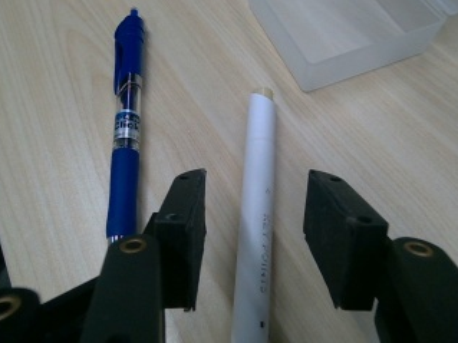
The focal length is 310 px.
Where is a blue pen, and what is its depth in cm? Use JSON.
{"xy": [129, 30], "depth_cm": 16.8}
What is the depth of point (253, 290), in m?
0.108
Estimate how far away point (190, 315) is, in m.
0.116
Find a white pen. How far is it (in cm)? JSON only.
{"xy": [251, 290], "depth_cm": 10.8}
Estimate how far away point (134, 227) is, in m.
0.127
